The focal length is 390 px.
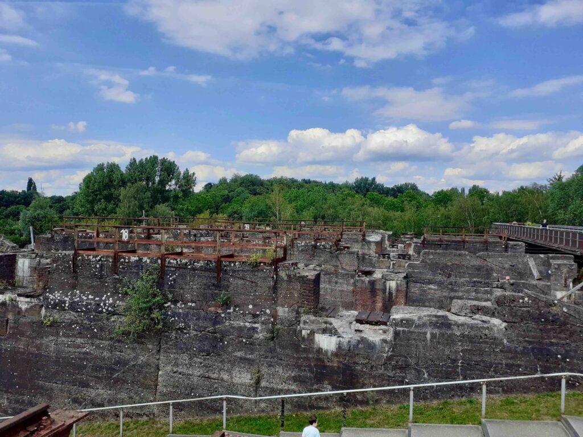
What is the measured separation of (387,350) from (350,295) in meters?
6.70

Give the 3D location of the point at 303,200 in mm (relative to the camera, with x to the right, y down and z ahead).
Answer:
(2103, -3335, 70438)

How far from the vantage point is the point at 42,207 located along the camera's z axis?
54.2 meters

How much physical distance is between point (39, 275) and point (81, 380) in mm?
2860

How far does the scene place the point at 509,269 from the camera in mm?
15438

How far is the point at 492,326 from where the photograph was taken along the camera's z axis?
23.4ft

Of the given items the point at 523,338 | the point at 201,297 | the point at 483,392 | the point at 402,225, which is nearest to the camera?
the point at 483,392

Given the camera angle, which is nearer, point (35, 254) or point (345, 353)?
point (345, 353)

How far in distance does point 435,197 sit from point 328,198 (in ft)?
92.1

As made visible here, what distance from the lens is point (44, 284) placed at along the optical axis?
9.70m

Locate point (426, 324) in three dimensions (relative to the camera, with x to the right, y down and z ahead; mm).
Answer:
(2538, 2001, 7367)

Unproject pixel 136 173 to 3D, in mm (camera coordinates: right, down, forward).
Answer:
(-19338, -5571, 48719)

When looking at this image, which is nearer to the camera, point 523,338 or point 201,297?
point 523,338

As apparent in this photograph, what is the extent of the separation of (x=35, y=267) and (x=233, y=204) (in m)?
60.0

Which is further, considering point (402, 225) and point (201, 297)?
point (402, 225)

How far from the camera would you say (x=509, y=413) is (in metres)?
6.16

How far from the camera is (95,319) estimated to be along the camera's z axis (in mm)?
8992

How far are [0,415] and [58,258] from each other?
3.87 meters

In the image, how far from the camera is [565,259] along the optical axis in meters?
14.5

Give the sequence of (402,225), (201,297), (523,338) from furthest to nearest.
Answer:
(402,225), (201,297), (523,338)

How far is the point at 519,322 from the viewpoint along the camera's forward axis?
23.6 ft

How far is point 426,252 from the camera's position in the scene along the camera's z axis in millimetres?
14828

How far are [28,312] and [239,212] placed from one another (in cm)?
5300
